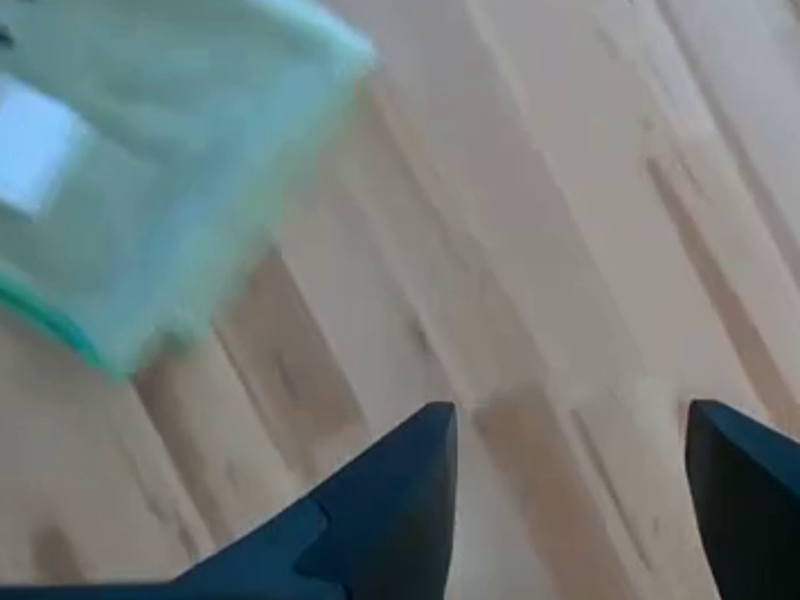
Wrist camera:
Input: Is 5 inches more than the distance from the fingertips to the folded towel @ (183, 147)?
(1) Yes (2) No
Output: 2
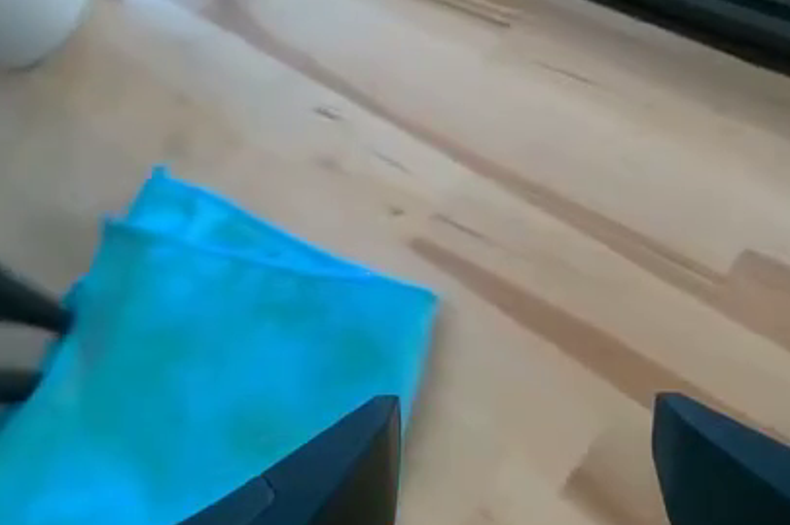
Input: Is 6 inches more than the distance from the fingertips to the blue towel @ (211, 382)?
(1) Yes (2) No
Output: 2
